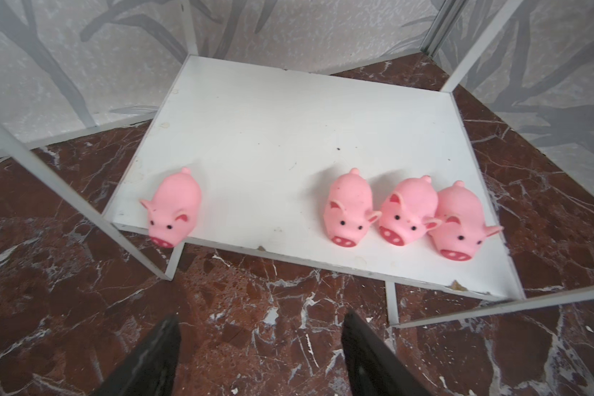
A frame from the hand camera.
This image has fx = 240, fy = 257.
1. how far ahead along the gripper direction is the pink pig at [172, 207]
(in cm) Reply in plain English.
7.2 cm in the pointing direction.
2. how far left right up down to get on the pink pig at [172, 207]
(in cm) Reply in plain English.
The offset is 5.5 cm left and 0.8 cm up.
